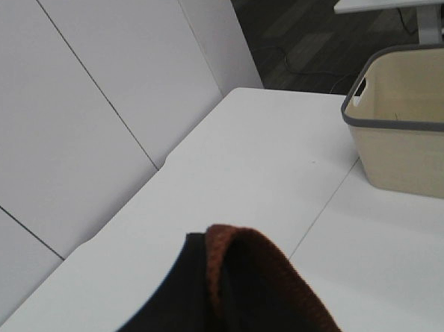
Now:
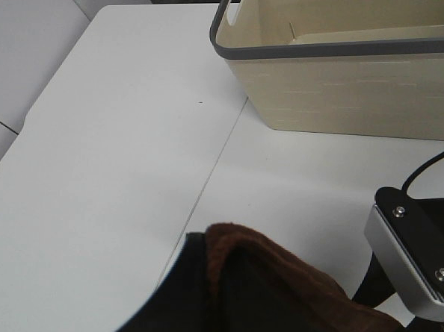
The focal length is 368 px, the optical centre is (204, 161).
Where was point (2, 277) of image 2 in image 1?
[139, 268]
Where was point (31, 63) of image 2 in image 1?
[178, 120]
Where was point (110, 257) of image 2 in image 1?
hidden
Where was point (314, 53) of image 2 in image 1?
[423, 127]
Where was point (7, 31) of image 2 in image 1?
[170, 95]
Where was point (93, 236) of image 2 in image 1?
hidden
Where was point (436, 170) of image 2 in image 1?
out of view
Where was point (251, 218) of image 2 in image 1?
[354, 251]
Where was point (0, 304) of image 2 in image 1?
[135, 288]
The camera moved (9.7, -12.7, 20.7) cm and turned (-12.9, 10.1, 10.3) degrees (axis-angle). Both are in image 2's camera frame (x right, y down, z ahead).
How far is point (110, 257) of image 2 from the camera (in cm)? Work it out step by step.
In image 1: hidden, so can't triangulate
Estimated depth ≈ 64.6 cm
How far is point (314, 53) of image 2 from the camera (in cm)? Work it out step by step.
In image 1: (423, 127)
Lens distortion: small
With the camera's turn undone = (423, 127) rotated by (12.9, -10.1, -10.3) degrees = (336, 14)
Parallax in y = 14 - 53 = -39 px
Pixels from centre = 14 - 161 = -147 px
Depth = (focal length · move down - pixels from centre · move ahead) / parallax = (368 · (-12.7) - (-147) · 20.7) / (-39) = (-4673.6 - (-3042.9)) / (-39) = -1630.7 / (-39) = 41.8 cm
